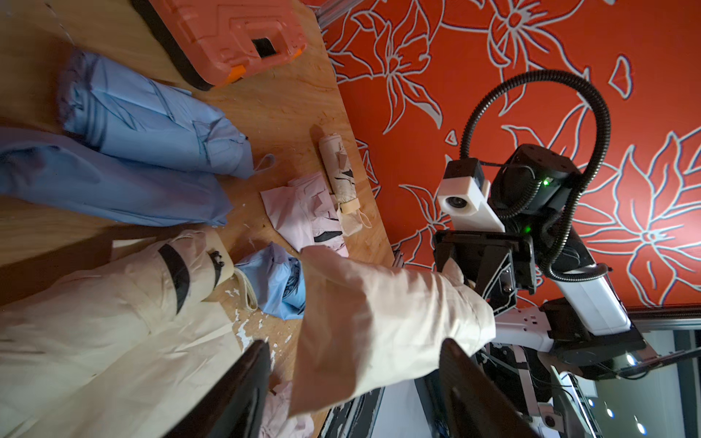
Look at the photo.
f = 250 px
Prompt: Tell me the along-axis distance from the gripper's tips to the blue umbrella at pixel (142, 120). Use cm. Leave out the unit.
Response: 14.9

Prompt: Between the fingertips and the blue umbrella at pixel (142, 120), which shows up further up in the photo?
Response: the blue umbrella at pixel (142, 120)

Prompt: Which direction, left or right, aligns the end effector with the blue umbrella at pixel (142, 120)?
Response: left

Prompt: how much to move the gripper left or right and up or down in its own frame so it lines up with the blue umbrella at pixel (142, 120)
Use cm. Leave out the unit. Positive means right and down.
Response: (-17.4, -6.0)

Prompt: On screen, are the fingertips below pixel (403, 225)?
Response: yes

